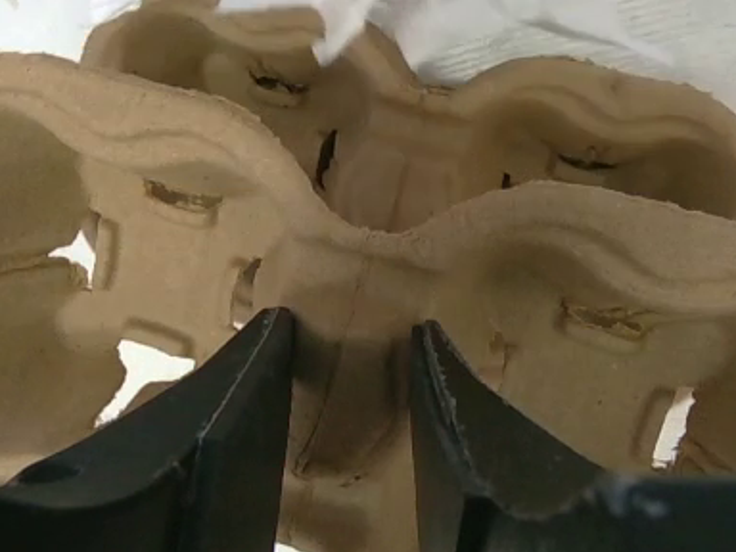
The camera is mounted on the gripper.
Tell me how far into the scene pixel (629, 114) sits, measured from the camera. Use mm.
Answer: 209
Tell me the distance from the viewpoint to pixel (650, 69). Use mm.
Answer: 264
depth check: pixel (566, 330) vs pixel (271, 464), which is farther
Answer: pixel (566, 330)
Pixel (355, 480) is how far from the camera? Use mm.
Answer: 156
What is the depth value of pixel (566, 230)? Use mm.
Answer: 135
